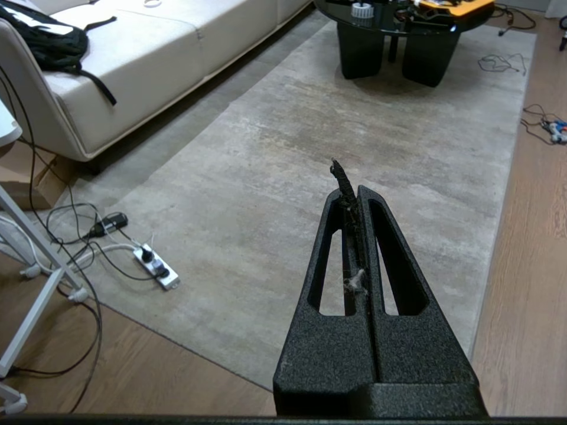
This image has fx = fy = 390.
Please tell me whether the spot at pixel (322, 170) or the spot at pixel (529, 306) is farther from the camera.
The spot at pixel (322, 170).
Give me the range from the camera to the spot at pixel (311, 159). Measure in meters.
1.76 m.
From the camera's point of view, is the spot at pixel (231, 39) more than 0.9 m away? Reply YES or NO.
YES.
Under 1.2 m from the camera, the spot at pixel (517, 85)? Reply YES or NO.
NO.
Tell me the distance from the viewpoint to the spot at pixel (130, 396). Measure in meters.
1.12 m.
How far does the spot at pixel (318, 95) lie from the point of view of this shot (meters)?
2.12 m.
Q: distance between the spot at pixel (318, 95) and the spot at pixel (130, 396) (meters)?
1.66 m.
In three-dimensional space, how far apart are the spot at pixel (517, 85) and the spot at pixel (311, 159) (meters)?
1.39 m.
